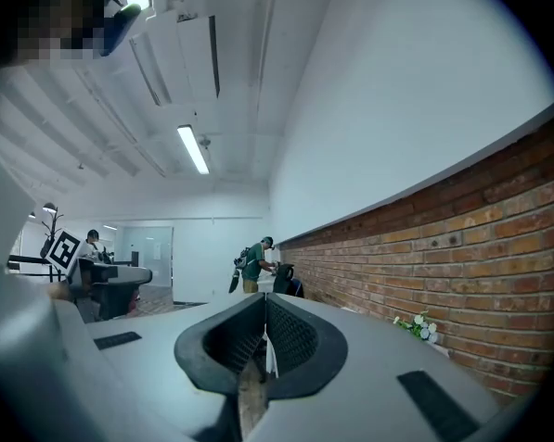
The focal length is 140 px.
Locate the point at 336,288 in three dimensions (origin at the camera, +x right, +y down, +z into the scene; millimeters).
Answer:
(527, 593, 1118)

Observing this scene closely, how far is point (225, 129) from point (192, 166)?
1.673 metres

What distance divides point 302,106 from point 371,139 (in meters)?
1.216

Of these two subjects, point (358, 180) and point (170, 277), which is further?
point (170, 277)

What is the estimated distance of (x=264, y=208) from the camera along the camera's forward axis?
3.644m

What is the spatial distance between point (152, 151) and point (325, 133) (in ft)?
11.987

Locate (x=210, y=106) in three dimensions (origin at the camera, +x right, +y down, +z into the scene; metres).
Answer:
(-0.978, -1.739, 1.629)

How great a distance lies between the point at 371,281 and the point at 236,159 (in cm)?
315.1

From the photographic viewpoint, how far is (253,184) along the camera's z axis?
3.730 metres

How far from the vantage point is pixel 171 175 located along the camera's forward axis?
10.936 ft

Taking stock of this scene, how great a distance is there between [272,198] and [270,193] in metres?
0.289

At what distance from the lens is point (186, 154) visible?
268.9 centimetres

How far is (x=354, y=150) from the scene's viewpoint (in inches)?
28.24

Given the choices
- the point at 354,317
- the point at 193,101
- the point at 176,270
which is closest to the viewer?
the point at 354,317

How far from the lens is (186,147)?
74.90 inches

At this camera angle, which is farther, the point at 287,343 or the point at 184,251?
the point at 184,251

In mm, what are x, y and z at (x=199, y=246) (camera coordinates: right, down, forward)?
(-1899, 612, 3105)

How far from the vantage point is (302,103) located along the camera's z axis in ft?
4.331

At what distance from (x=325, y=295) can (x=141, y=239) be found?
4.531 metres

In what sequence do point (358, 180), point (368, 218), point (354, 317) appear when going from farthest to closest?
point (368, 218) → point (358, 180) → point (354, 317)

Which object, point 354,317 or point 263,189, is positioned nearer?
point 354,317

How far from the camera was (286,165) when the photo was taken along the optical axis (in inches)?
82.88

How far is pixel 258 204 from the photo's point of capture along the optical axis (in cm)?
363.0
